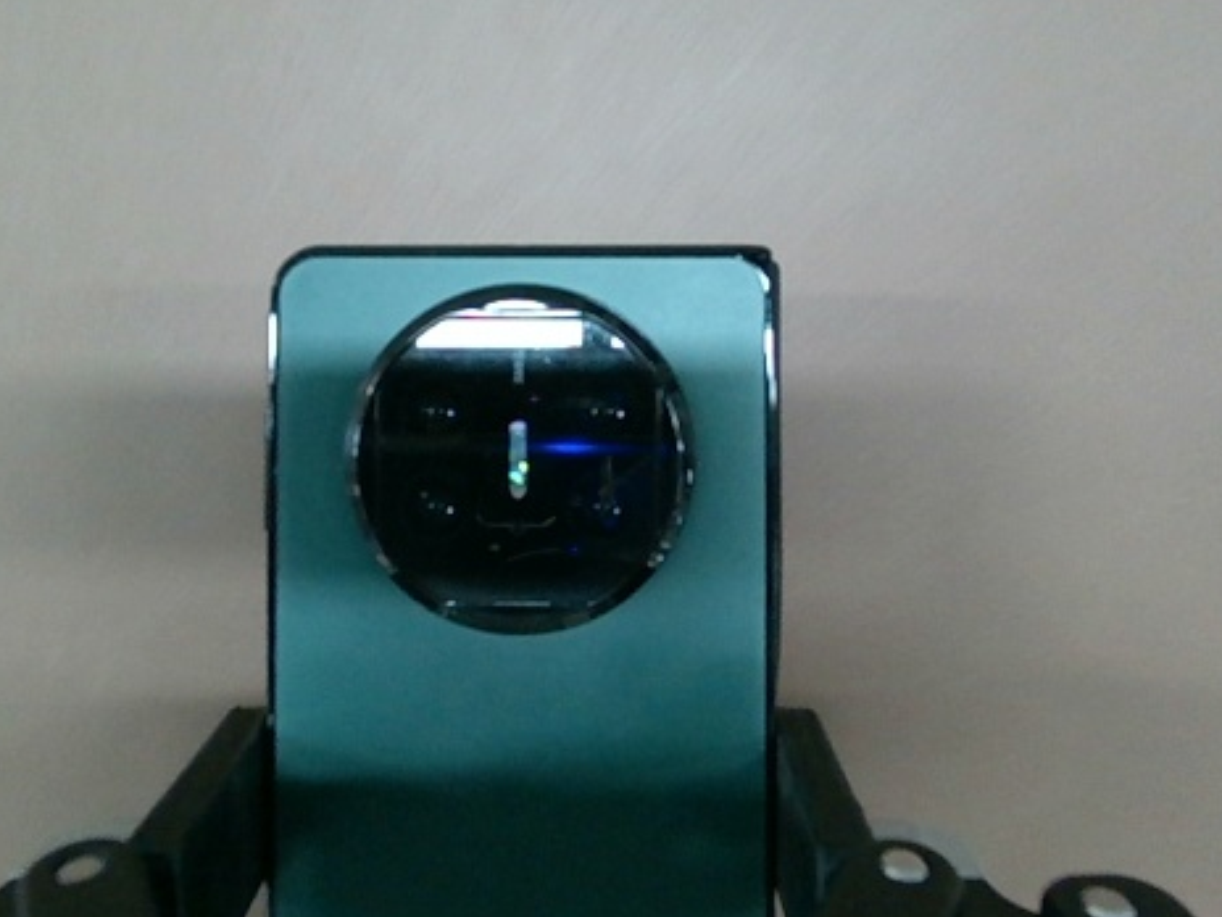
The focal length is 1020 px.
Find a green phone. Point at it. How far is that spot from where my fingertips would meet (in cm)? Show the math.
Where the fingertips would meet: pixel (520, 748), depth ≈ 16.4 cm
Green phone: pixel (520, 441), depth ≈ 13.0 cm
Ahead = object depth − fingertip depth = 13.0 − 16.4 = -3.4 cm
Right of the fingertips ≈ 0.2 cm
Down from the fingertips ≈ -5.2 cm
Straight-line distance = √(ahead² + right² + down²) = √((-3.4)² + 0.2² + (-5.2)²) = 6.2 cm
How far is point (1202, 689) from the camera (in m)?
0.19
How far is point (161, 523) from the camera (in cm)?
18.4
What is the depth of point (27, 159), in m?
0.18
